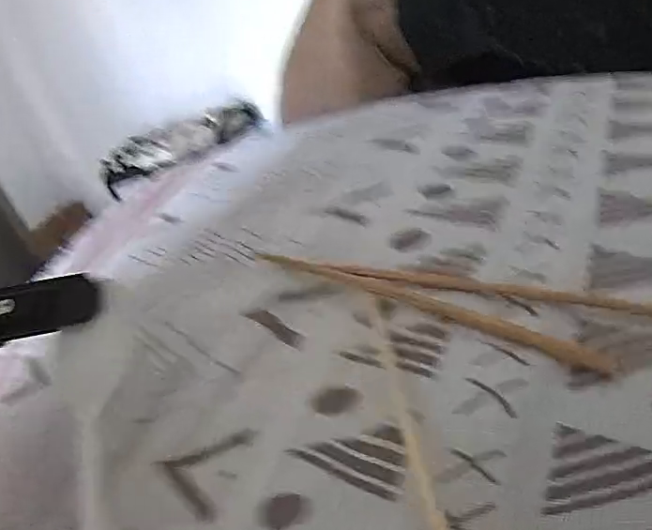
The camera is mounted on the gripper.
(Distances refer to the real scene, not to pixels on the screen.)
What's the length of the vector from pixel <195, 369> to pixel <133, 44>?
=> 207.1 centimeters
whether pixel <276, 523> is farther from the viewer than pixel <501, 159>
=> no
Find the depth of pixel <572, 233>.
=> 23.5 centimeters
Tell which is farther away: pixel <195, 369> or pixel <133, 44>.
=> pixel <133, 44>
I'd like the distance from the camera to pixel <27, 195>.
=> 273.1 centimeters
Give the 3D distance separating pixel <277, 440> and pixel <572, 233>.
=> 15.0 centimeters
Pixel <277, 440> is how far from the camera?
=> 20.4 centimeters
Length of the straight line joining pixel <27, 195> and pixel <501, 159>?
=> 295.3 centimeters
